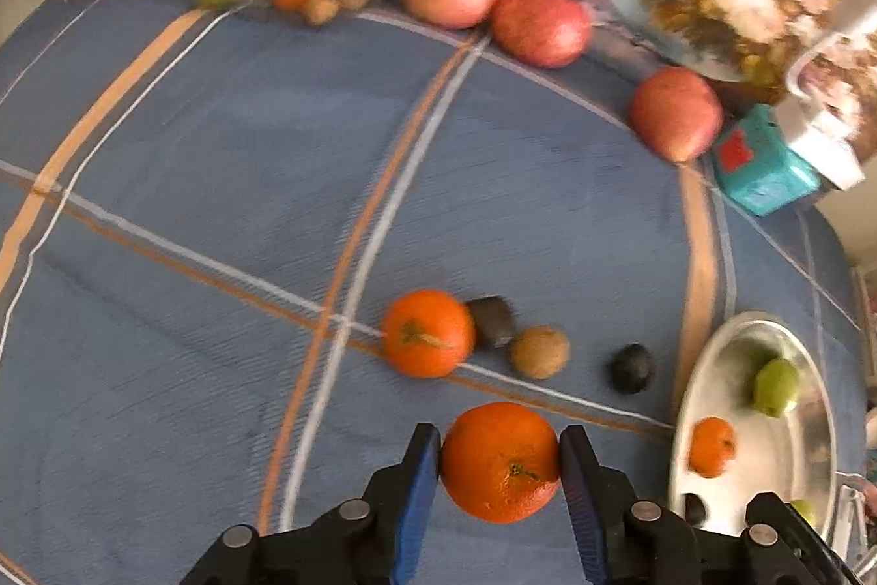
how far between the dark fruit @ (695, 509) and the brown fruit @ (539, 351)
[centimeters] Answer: Approximately 13.1 cm.
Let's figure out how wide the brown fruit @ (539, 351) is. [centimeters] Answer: Approximately 3.0 cm.
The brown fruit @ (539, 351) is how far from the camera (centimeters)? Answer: Approximately 18.1 cm.
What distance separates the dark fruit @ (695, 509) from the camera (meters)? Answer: Approximately 0.189 m.
